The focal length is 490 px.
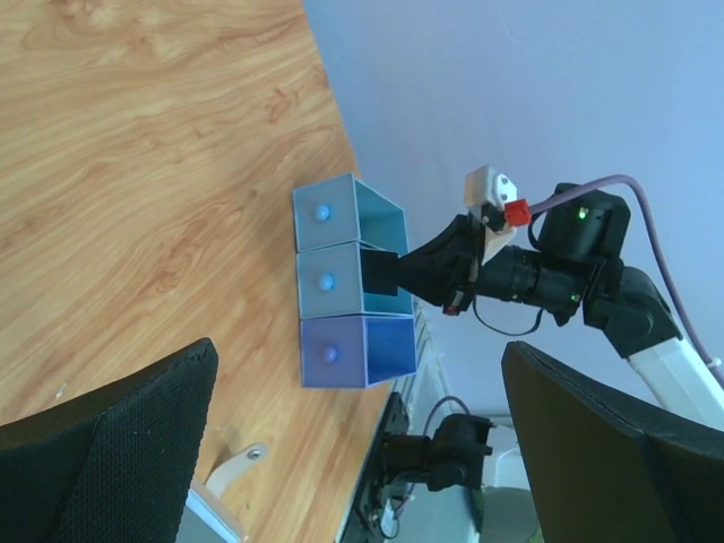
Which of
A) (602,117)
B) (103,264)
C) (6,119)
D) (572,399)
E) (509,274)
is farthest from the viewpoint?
(602,117)

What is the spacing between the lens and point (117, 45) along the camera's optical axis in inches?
14.04

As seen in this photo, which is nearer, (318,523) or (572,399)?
(572,399)

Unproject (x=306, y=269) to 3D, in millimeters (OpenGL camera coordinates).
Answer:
(-62, 2, -538)

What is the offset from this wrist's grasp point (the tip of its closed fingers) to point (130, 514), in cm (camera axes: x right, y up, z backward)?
(-4.3, -2.6, 5.8)

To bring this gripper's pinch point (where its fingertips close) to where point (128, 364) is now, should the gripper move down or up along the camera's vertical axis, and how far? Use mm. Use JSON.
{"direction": "down", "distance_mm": 44}

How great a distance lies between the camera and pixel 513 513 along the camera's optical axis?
112.5cm

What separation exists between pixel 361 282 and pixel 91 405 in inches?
16.64

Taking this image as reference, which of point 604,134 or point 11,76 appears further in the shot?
point 604,134

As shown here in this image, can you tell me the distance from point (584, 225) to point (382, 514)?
452mm

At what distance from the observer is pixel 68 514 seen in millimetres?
72

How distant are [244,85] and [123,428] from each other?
0.469 metres

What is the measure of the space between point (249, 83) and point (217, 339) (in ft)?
0.875

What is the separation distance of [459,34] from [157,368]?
648 millimetres

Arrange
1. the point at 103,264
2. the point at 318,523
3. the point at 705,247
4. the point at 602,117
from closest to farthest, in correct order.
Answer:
the point at 103,264 → the point at 318,523 → the point at 602,117 → the point at 705,247

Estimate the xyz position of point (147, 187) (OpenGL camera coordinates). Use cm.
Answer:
(-16.1, 6.3, -36.6)

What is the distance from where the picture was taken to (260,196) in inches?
19.60

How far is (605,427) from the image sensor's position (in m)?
0.083

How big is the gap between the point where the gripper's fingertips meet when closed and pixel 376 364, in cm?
43.6

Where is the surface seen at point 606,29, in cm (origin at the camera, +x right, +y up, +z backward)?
(29.6, 29.2, -58.8)

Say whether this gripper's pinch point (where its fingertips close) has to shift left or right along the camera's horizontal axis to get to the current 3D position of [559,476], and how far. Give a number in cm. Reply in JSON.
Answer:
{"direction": "right", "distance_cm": 4.3}

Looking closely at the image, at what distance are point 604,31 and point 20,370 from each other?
0.676 metres

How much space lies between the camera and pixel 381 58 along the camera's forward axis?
681 millimetres

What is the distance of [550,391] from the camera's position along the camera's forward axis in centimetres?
10.7

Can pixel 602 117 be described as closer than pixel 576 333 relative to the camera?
Yes

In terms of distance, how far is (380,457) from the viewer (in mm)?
658

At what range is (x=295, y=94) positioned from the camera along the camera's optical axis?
23.20 inches
